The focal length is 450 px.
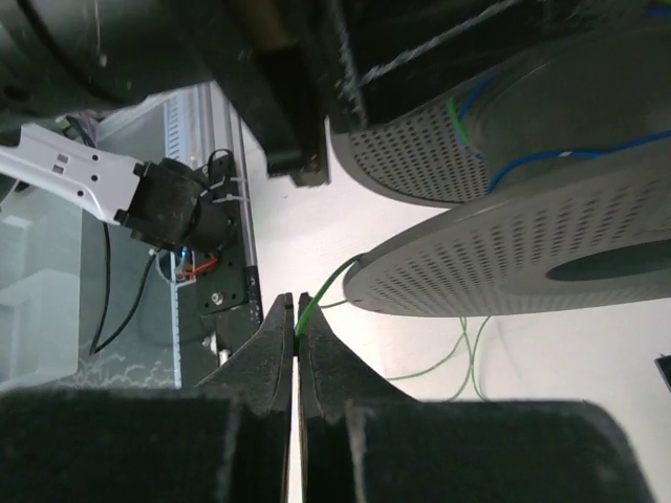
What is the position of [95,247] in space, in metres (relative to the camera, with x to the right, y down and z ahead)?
(-0.363, -0.006, 0.657)

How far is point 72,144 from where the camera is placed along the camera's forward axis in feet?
1.229

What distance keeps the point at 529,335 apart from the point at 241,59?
35.9cm

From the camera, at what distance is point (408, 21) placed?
110 millimetres

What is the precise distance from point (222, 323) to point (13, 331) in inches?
16.34

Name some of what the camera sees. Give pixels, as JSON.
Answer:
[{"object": "single green strand", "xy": [324, 287]}]

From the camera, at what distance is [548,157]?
0.145 meters

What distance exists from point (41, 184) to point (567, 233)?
15.94 inches

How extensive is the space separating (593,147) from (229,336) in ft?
1.437

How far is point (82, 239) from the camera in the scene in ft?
2.222

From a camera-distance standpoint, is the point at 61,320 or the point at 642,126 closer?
the point at 642,126

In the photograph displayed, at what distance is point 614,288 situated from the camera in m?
0.193

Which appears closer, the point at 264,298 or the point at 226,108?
the point at 264,298

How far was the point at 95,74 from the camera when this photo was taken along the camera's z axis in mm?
96

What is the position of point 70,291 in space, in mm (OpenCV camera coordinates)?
(-393, 60, 640)

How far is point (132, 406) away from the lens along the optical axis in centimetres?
3.2

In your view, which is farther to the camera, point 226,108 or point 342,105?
point 226,108

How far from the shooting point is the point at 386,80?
0.400 feet
